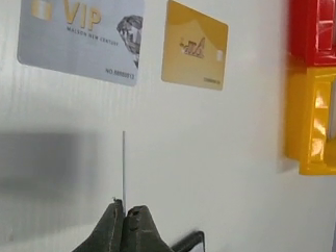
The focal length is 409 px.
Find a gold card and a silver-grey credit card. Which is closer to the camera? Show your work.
Gold card: at (196, 58), depth ≈ 30.3 cm
Silver-grey credit card: at (125, 159), depth ≈ 25.7 cm
Comparison: 25.7 < 30.3
Closer: silver-grey credit card
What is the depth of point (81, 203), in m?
0.232
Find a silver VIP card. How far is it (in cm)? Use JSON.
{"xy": [80, 15], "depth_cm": 21.2}
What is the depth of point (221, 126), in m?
0.349
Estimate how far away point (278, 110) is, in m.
0.447
